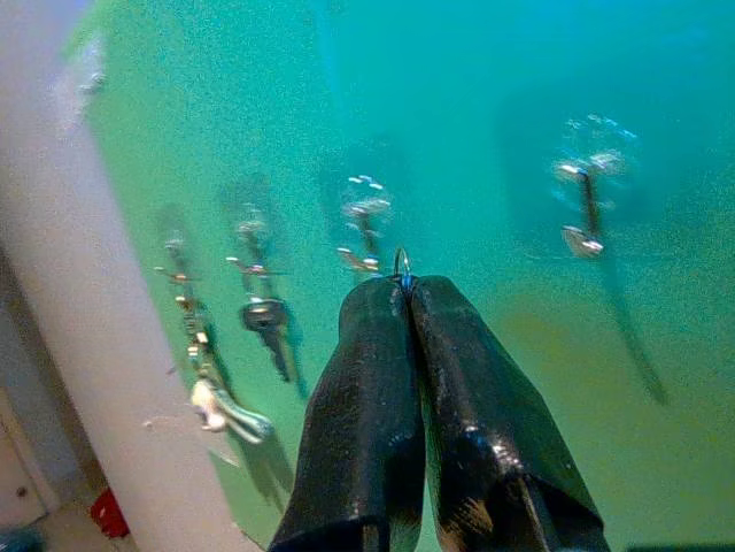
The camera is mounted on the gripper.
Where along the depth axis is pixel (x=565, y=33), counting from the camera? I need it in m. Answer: 0.107 meters
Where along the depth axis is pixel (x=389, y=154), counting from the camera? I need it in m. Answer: 0.151 meters
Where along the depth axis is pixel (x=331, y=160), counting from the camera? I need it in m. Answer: 0.169 meters
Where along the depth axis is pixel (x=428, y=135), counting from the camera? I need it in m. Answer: 0.139 meters
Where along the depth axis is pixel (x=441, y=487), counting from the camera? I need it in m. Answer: 0.066 meters
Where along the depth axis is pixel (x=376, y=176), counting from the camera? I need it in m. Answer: 0.157 meters
